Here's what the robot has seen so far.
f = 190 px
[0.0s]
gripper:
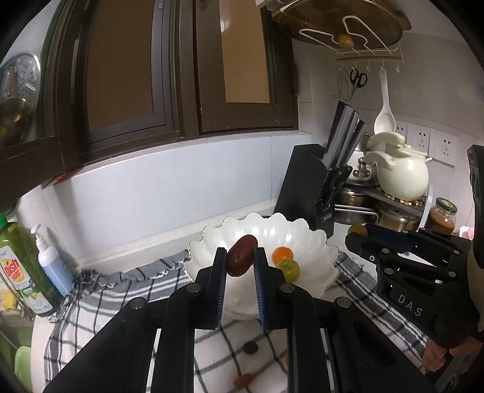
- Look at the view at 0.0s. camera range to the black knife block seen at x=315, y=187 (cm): 37.7
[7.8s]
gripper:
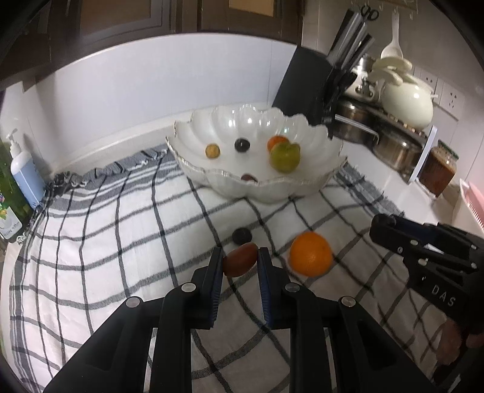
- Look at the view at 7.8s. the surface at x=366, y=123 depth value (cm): 40.9
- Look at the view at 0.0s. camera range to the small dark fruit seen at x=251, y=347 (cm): 20.1
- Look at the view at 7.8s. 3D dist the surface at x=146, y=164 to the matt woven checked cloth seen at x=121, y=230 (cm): 15.9
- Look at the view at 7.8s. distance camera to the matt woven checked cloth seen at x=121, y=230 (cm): 20.9
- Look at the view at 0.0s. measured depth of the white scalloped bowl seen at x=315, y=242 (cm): 36.7
